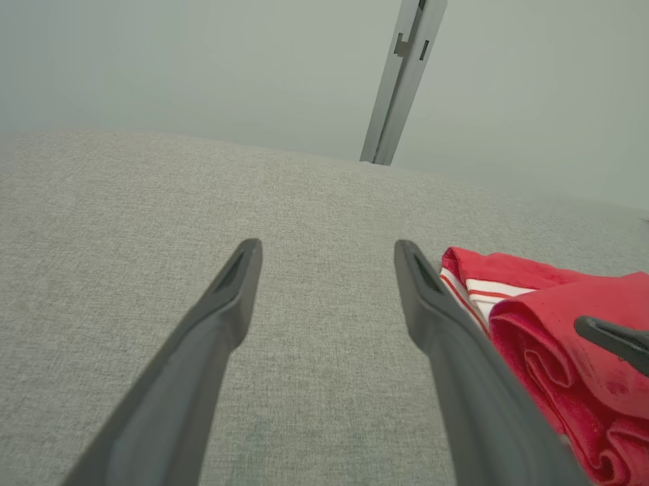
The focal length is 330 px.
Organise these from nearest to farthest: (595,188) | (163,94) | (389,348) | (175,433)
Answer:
(175,433) → (389,348) → (163,94) → (595,188)

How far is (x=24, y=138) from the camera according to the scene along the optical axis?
33.3 cm

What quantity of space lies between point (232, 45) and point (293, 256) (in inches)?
20.19

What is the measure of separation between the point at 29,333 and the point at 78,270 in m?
0.048

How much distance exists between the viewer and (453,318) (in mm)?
73

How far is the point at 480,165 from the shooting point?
30.52 inches

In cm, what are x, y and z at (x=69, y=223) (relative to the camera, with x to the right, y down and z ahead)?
(-19.0, -1.5, 23.6)

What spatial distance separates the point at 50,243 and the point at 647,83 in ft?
3.512

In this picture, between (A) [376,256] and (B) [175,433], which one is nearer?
(B) [175,433]

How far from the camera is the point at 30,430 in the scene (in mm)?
139

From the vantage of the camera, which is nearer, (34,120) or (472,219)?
(472,219)

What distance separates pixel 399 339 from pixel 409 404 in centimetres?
4.0

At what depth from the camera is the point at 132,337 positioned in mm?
179

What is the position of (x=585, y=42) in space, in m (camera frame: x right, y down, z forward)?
(0.520, -0.399, 0.622)

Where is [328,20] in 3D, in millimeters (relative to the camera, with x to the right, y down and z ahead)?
(9, -397, 564)

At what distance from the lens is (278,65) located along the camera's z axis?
0.603m

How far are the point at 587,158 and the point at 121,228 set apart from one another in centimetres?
98.4

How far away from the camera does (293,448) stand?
6.15 inches

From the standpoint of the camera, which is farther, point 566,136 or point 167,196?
point 566,136

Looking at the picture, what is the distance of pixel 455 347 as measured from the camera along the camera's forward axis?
68 millimetres

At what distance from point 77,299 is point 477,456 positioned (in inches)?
8.62

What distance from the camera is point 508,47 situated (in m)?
0.618

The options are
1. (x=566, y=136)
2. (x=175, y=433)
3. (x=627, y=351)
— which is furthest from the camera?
(x=566, y=136)
